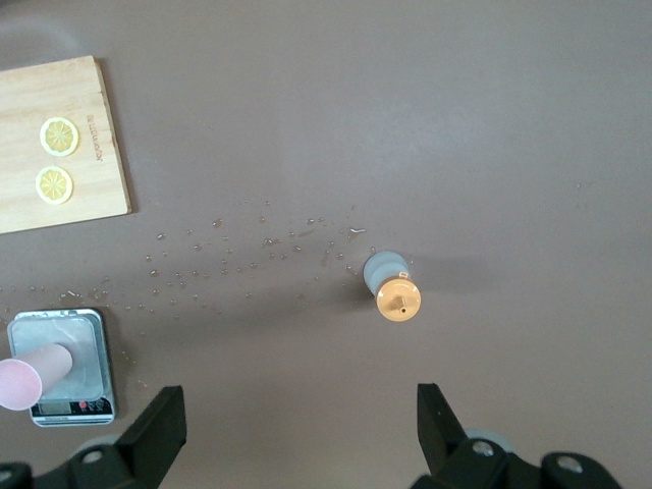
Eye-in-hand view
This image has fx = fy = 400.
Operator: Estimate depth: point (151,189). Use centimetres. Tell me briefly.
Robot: The estimated depth of point (151,189) from the camera is 62.7 centimetres.
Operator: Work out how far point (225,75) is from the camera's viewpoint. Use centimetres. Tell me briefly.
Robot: Point (225,75) lies at roughly 59.6 centimetres from the camera.
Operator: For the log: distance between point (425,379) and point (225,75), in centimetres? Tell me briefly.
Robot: Between point (425,379) and point (225,75), the distance is 57.9 centimetres.
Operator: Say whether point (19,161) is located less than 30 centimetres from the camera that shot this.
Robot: no
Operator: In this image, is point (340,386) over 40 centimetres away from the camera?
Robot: yes
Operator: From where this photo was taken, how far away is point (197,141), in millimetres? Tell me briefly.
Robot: Seen from the camera, point (197,141) lies at a depth of 613 millimetres.
